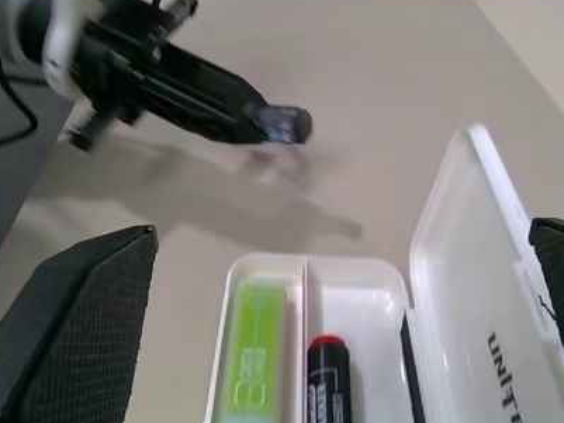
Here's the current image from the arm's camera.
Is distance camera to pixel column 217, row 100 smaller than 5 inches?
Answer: no
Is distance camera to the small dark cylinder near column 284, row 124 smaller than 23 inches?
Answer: yes
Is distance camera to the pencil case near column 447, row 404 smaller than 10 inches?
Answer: yes
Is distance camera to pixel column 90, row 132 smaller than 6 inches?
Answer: no
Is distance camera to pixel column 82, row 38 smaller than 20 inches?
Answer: yes
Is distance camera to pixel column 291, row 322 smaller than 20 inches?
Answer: yes
